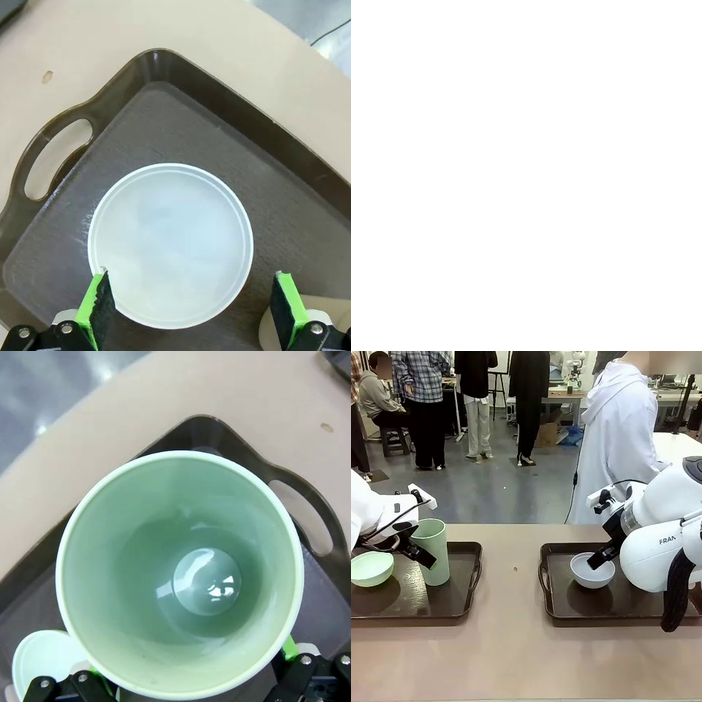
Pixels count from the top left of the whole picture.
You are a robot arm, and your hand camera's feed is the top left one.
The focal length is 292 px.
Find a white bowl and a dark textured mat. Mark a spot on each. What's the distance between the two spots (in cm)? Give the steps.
White bowl: at (171, 243), depth ~ 22.7 cm
Dark textured mat: at (282, 199), depth ~ 26.4 cm
Offset in the image plane ~ 10.7 cm
Depth offset = 26.4 - 22.7 = 3.7 cm
Straight-line distance = sqrt(offset in the image plane**2 + depth offset**2) = sqrt(10.7**2 + 3.7**2) = 11.3 cm
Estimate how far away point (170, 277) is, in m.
0.22
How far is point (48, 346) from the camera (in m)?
0.08
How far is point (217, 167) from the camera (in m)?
0.26
